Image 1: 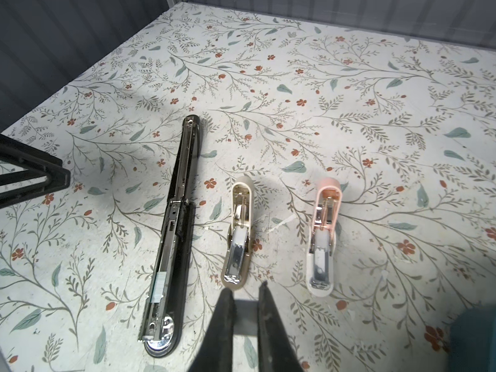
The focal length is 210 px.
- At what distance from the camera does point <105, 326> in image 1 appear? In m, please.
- 0.227 metres or so.
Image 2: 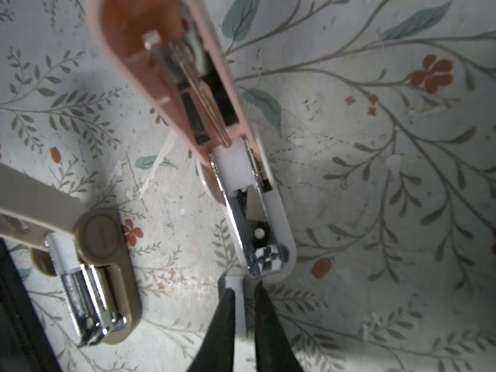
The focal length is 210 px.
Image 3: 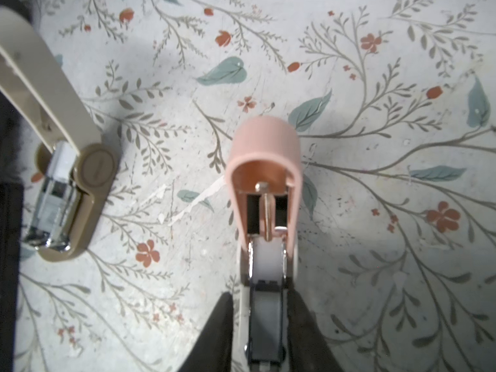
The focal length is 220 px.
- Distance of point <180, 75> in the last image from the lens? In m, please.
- Roughly 0.148 metres from the viewpoint.
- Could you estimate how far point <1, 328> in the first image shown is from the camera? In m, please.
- I'd estimate 0.238 metres.
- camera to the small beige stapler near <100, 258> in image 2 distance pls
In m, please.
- About 0.099 metres from the camera.
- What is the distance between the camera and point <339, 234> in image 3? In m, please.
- 0.116 metres.
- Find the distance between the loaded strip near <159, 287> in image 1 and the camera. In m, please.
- 0.209 metres or so.
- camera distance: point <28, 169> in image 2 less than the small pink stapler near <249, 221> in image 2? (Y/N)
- N
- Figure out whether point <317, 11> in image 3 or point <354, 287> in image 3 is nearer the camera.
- Closer: point <354, 287> in image 3
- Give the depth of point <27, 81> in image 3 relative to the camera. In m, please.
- Maybe 0.089 metres.
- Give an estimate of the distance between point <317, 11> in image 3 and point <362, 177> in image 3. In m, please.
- Roughly 0.109 metres.
